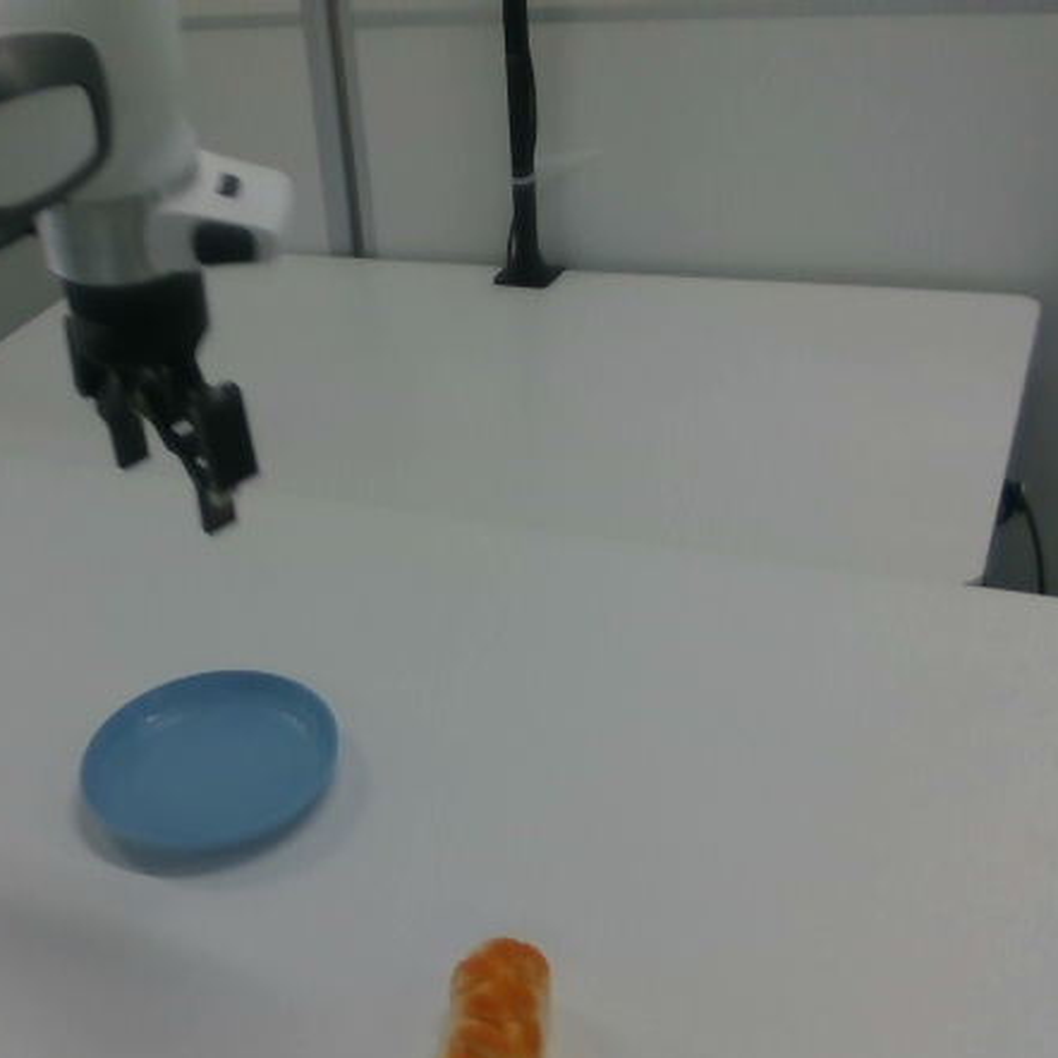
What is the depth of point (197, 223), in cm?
72.0
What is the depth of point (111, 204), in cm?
70.7
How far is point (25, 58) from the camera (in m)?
0.624
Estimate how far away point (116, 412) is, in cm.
88.0
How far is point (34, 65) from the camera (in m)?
0.627
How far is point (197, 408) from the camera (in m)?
0.770
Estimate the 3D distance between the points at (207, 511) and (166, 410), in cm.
6.5
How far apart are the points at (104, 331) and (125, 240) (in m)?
0.060
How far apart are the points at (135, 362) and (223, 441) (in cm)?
6.3
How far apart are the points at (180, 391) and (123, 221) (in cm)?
10.8
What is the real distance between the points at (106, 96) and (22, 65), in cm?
5.5
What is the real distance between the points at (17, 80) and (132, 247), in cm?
12.0
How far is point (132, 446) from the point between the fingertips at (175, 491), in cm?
4.5
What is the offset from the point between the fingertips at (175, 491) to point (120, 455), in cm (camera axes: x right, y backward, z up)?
-3.6, -1.6, 2.3
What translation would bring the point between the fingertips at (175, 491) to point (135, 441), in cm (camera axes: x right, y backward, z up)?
-2.7, -1.8, 3.2
